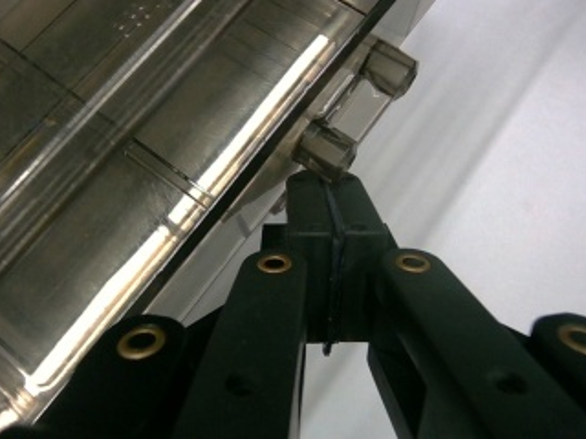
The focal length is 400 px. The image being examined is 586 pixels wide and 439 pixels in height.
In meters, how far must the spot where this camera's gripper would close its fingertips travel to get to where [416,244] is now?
0.073

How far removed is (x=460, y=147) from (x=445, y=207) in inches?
1.21

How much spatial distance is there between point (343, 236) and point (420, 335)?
28 mm

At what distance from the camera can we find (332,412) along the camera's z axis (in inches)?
6.01

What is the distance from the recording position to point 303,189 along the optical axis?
10.7 centimetres

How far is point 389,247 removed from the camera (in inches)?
3.39

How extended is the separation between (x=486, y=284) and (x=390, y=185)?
57mm

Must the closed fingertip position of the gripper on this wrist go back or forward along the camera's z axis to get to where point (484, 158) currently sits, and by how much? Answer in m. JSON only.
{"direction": "forward", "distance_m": 0.068}

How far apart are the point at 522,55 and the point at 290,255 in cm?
18.3

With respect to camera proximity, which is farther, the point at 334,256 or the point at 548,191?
the point at 548,191

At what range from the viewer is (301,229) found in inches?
3.42

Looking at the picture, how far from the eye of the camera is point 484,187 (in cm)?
17.6

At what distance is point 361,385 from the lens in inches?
6.10

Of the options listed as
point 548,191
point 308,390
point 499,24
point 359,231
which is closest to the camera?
point 359,231

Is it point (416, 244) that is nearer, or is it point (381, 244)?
point (381, 244)

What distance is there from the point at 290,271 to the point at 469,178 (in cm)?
13.2

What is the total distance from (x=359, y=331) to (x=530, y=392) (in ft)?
0.137

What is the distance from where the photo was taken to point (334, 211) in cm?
9.5

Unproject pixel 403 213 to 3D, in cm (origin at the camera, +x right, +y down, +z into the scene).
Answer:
(4.8, -0.3, 17.4)

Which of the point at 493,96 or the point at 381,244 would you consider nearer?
the point at 381,244

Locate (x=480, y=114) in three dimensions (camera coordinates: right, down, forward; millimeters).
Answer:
(88, -49, 186)

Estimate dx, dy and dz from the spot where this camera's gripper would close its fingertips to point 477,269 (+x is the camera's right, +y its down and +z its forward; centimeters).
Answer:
(6.8, 1.9, 5.5)

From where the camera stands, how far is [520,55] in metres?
0.194

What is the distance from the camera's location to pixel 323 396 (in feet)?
0.505

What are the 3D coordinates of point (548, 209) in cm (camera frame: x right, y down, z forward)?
(11.1, -0.4, 17.2)

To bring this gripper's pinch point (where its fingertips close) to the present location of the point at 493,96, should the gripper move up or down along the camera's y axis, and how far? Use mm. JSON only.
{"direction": "up", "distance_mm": 61}

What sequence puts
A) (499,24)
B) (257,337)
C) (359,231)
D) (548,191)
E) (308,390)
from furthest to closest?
1. (499,24)
2. (548,191)
3. (308,390)
4. (359,231)
5. (257,337)
